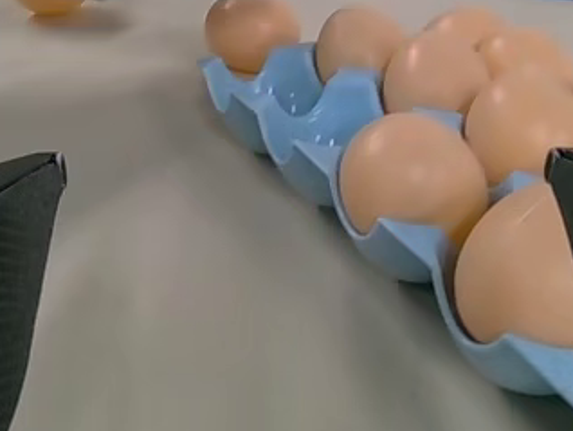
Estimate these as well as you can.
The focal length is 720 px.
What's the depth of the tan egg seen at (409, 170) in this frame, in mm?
Looks like 199 millimetres.
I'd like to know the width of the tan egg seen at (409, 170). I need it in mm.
42 millimetres wide.
